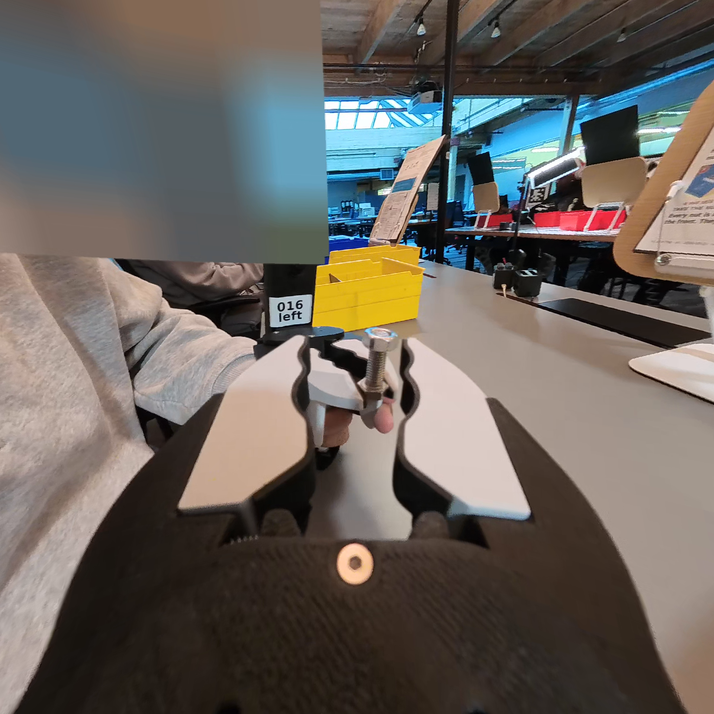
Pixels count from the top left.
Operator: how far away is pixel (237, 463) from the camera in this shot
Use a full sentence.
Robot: The depth at pixel (237, 463) is 7.1 centimetres.
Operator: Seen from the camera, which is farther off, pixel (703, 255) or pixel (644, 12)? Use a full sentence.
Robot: Of pixel (703, 255) and pixel (644, 12), the one sitting further away is pixel (644, 12).
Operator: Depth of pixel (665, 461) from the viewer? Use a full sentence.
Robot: Pixel (665, 461) is at a depth of 25.8 centimetres.
